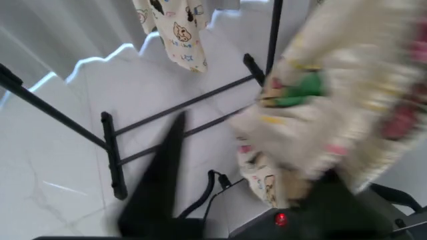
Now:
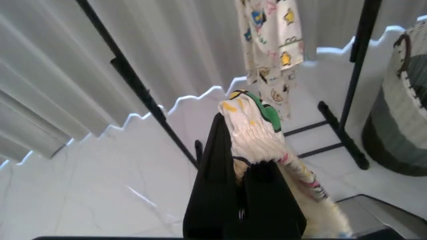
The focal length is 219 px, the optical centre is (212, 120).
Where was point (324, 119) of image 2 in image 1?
[250, 74]
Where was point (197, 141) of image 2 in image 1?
[104, 113]
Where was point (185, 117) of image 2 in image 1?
[89, 86]
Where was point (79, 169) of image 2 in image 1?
out of view
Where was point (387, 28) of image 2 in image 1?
out of view
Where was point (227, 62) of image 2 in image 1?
[133, 10]
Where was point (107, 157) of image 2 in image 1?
out of view
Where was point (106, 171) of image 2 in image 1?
out of view
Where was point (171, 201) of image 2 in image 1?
[75, 193]
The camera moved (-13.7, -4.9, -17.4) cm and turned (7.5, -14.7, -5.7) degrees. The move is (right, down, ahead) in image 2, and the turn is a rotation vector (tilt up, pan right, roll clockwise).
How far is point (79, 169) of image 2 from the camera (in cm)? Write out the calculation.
Same point in image 1: out of view, so can't triangulate
Estimated depth ~ 137.8 cm
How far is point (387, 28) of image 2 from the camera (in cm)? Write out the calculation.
Same point in image 1: out of view, so can't triangulate
Estimated depth ~ 132.6 cm
